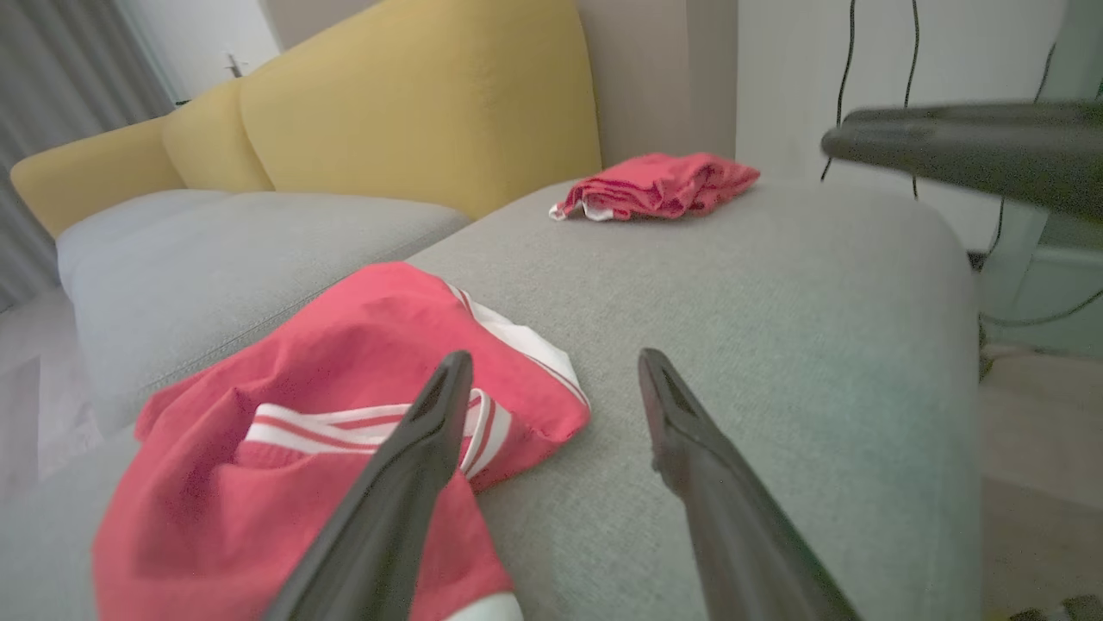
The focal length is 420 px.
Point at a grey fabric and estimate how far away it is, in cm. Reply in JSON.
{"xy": [798, 294], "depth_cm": 27.9}
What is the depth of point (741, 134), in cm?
95.7
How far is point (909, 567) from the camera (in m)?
0.150
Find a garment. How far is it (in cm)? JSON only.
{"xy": [660, 186], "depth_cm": 36.3}
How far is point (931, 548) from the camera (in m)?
0.154
